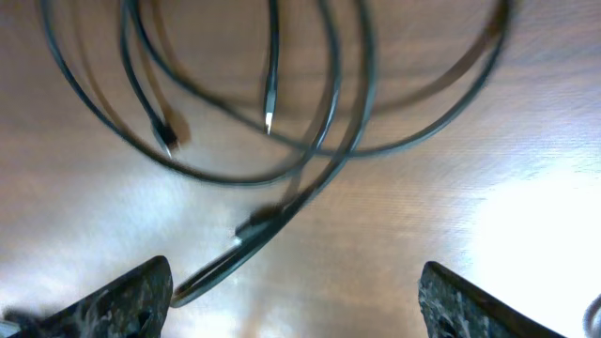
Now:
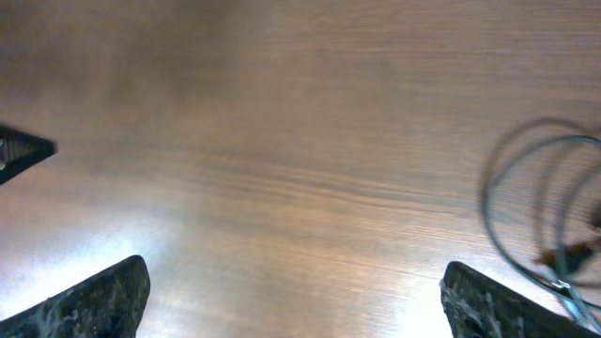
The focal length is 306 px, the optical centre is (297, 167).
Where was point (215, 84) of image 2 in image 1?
out of view
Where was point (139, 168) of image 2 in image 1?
[64, 115]
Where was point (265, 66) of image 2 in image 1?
out of view
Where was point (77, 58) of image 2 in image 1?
out of view
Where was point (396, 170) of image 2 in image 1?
[458, 15]
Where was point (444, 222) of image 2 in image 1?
[571, 105]
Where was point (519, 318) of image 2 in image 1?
on the gripper
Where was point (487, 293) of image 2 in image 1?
on the gripper
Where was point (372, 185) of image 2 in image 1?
[409, 60]
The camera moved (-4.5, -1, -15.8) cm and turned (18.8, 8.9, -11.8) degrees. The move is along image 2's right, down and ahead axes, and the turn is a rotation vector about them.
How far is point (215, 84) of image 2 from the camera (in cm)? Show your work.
Same point in image 1: out of view, so can't triangulate
Depth by eye: about 39.8 cm
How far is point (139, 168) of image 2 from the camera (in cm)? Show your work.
Same point in image 1: (64, 115)
Lens distortion: small
Corrected for the turn = (64, 115) rotated by (-18.8, -8.9, 11.8) degrees = (-5, 158)
Shift in x = -5 - 139 = -144 px
Pixels from centre = -5 - 297 = -302 px
Depth = (focal length * move right - pixels from centre * move ahead) / shift = (306 * (-4.5) - (-302) * (-15.8)) / (-144) = (-1377 - 4771.6) / (-144) = -6148.6 / (-144) = 42.7 cm
